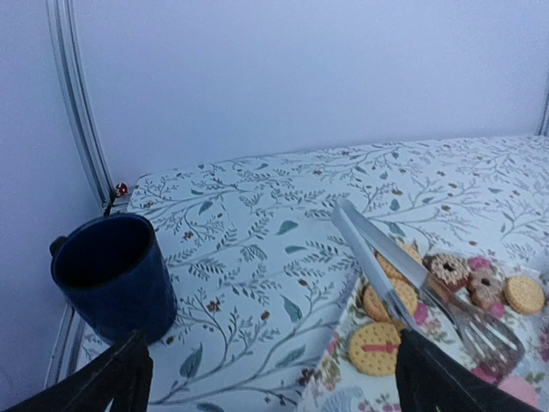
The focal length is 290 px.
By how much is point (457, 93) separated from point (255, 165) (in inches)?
18.83

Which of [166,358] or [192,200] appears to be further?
[192,200]

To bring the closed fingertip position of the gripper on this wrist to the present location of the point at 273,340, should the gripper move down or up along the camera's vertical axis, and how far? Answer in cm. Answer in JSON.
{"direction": "down", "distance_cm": 5.9}

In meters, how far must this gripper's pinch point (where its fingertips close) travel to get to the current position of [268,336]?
0.14

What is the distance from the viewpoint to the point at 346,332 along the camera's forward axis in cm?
21.1

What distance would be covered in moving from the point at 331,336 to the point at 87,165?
1.446ft

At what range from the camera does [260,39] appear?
41.2 cm

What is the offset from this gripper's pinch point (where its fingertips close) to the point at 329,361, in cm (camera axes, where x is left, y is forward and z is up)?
(-4.1, 9.5, -6.4)

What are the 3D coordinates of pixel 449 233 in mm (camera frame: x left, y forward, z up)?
(-214, 308, -37)

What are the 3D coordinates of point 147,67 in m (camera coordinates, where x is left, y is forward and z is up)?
(0.194, 0.395, 0.210)

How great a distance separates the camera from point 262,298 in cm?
25.5

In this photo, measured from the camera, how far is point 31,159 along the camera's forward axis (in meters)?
0.26

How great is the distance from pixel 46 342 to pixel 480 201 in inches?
22.94

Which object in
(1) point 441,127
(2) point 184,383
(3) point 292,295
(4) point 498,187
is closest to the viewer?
(2) point 184,383

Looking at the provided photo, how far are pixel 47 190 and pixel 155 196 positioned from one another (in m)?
0.17

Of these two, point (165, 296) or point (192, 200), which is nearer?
point (165, 296)

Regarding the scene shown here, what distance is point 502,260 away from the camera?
0.26 m

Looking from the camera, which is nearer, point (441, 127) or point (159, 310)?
point (159, 310)

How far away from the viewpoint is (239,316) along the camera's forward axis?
239mm

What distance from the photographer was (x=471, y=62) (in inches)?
19.56

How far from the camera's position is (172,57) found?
397 mm

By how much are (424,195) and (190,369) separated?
365mm

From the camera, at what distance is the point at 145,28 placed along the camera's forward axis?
362mm

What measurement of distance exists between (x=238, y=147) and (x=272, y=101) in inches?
3.89

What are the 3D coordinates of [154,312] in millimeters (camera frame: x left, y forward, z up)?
(90, 202, -84)

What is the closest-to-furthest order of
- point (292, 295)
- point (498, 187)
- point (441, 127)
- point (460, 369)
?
point (460, 369), point (292, 295), point (498, 187), point (441, 127)

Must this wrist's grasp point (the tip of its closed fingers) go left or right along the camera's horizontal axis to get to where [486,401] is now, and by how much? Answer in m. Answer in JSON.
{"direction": "right", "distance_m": 0.051}
